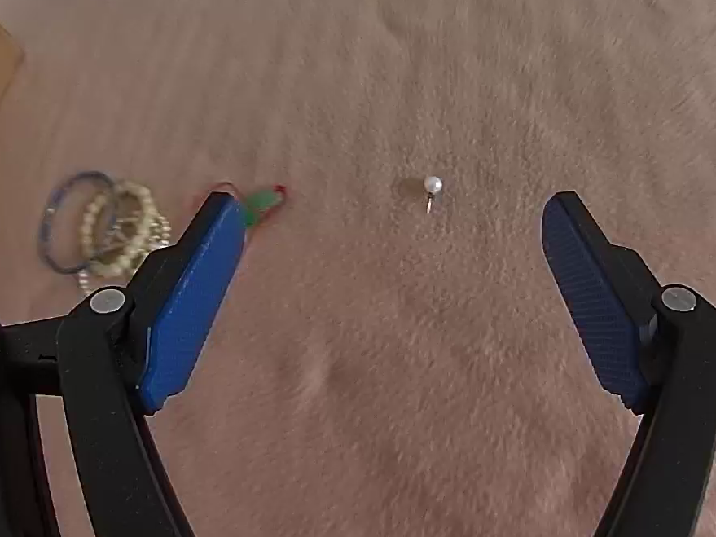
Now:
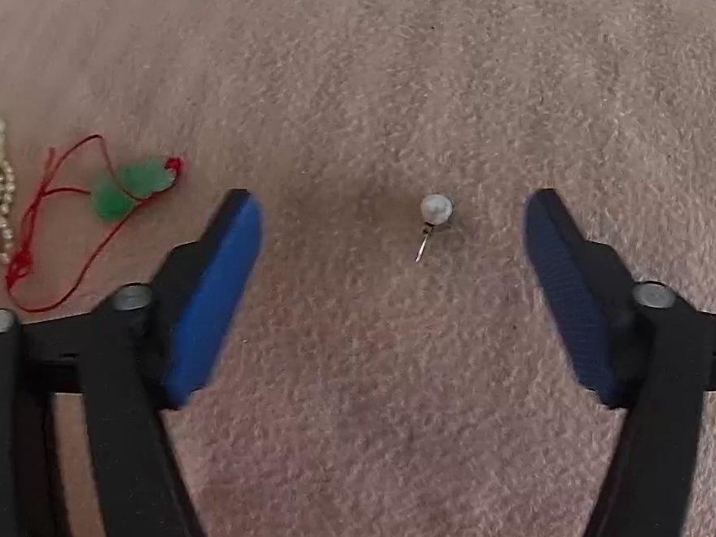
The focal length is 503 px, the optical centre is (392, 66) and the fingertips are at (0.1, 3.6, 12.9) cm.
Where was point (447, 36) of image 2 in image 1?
[425, 86]
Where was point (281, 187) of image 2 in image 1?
[346, 189]
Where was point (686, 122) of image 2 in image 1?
[579, 111]
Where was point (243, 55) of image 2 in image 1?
[306, 119]
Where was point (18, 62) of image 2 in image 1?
[142, 149]
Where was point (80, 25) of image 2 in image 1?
[186, 118]
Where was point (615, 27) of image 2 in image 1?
[529, 60]
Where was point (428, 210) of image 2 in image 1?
[428, 186]
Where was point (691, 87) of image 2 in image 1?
[581, 89]
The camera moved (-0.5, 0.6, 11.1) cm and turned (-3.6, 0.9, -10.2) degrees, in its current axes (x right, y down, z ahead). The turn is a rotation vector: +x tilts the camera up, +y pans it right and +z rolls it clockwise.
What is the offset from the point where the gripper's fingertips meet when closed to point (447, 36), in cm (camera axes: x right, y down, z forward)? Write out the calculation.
Same point in image 1: (425, 86)
Lens distortion: small
Corrected for the turn = (425, 86) rotated by (3.6, -0.9, 10.2) degrees = (416, 59)
Disparity in x = 416 − 447 = -31 px
Pixels from centre = 416 − 392 = 24 px
Depth = (focal length × move right − pixels from centre × move ahead) / disparity = (503 × (-0.5) − 24 × 11.1) / (-31) = (-251.5 − 266.4) / (-31) = -517.9 / (-31) = 16.7 cm
Right of the camera = (x − centre x) × depth / focal length = (447 − 392) × 16.7 / 503 = 1.8 cm
Down from the camera = (y − centre y) × depth / focal length = (36 − 66) × 16.7 / 503 = -1.0 cm
Offset = (right, down, depth) − fingertips = (1.8, -1.0, 16.7) − (0.1, 3.6, 12.9) = (1.7, -4.6, 3.8) cm
If I closed now, would that point be between the fingertips? no
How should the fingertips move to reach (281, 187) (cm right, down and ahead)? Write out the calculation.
Same point in image 1: (346, 189)
Lens distortion: small
Corrected for the turn = (346, 189) rotated by (3.6, -0.9, 10.2) degrees = (321, 146)
Disparity in y = 146 − 187 = -41 px
Pixels from centre = 146 − 66 = 80 px
Depth = (focal length × move down − pixels from centre × move ahead) / disparity = (503 × 0.6 − 80 × 11.1) / (-41) = (301.8 − 888) / (-41) = -586.2 / (-41) = 14.3 cm
Right of the camera ≈ -3.3 cm
Down from the camera ≈ 3.6 cm
Offset = (right, down, depth) − fingertips = (-3.3, 3.6, 14.3) − (0.1, 3.6, 12.9) = (-3.4, 0.0, 1.4) cm
If I closed now, would that point be between the fingertips? maybe
